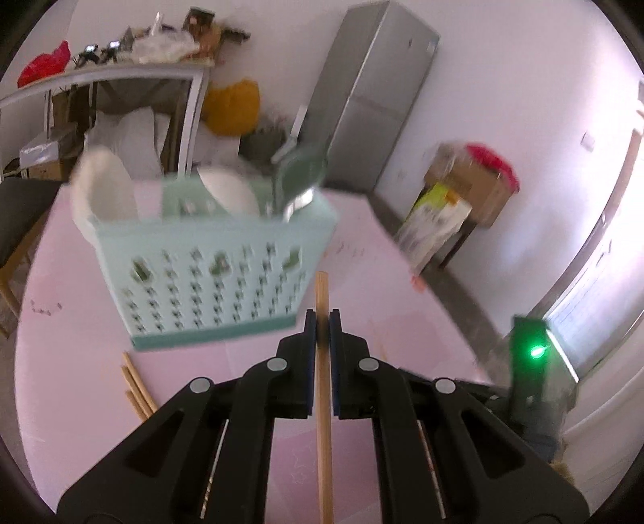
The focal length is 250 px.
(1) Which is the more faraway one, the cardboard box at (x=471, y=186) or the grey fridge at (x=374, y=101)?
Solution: The farther one is the grey fridge.
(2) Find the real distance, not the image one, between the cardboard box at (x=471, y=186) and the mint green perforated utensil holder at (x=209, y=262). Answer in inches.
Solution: Somewhere around 53.3 in.
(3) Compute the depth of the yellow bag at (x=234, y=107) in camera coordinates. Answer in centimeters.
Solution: Maybe 129.7 cm.
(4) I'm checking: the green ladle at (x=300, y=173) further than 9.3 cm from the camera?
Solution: Yes.
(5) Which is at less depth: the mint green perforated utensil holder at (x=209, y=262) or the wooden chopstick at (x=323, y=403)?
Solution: It's the wooden chopstick.
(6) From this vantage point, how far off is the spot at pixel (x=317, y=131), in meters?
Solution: Approximately 1.760 m.
